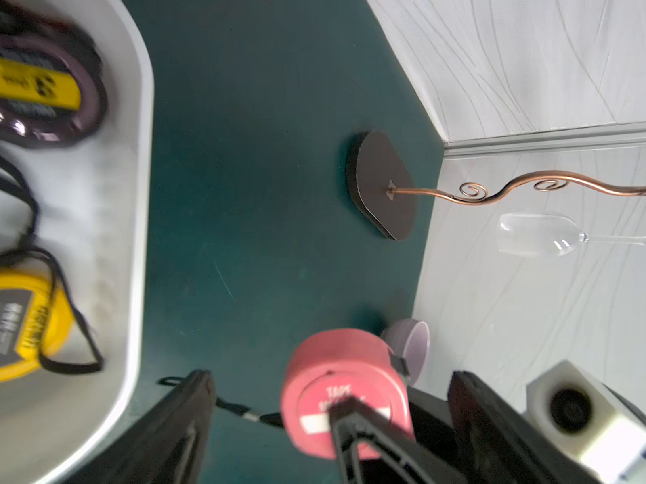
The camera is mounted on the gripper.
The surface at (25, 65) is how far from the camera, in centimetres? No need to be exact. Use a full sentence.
From the lens, the surface at (25, 65) is about 14 cm away.
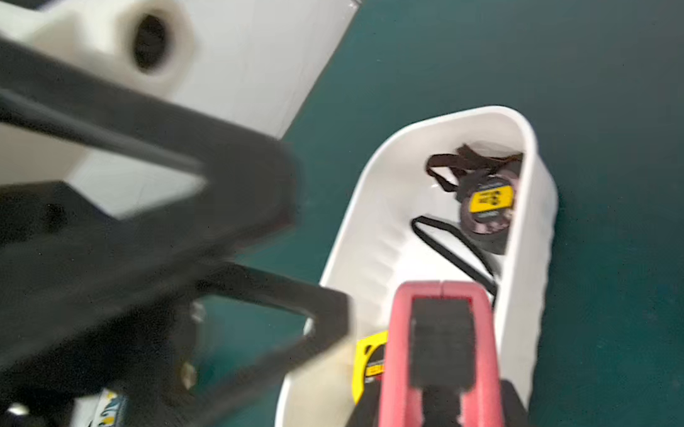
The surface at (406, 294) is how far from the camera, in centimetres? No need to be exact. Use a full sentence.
From the lens, the surface at (406, 294) is about 9 cm away.
